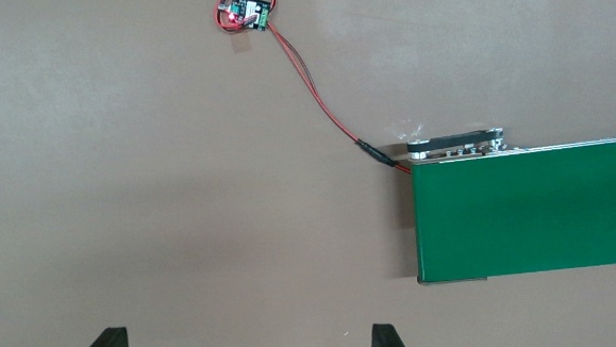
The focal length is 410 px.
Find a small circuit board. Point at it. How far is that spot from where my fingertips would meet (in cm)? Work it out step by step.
Where the fingertips would meet: at (252, 335), depth ≈ 16.4 cm
Small circuit board: at (248, 10), depth ≈ 51.7 cm
Ahead = object depth − fingertip depth = 51.7 − 16.4 = 35.3 cm
Right of the fingertips ≈ -2.8 cm
Down from the fingertips ≈ -27.5 cm
Distance = √(ahead² + right² + down²) = √(35.3² + (-2.8)² + (-27.5)²) = 44.8 cm
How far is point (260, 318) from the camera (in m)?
0.607
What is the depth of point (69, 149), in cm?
57.7
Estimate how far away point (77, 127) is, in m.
0.570
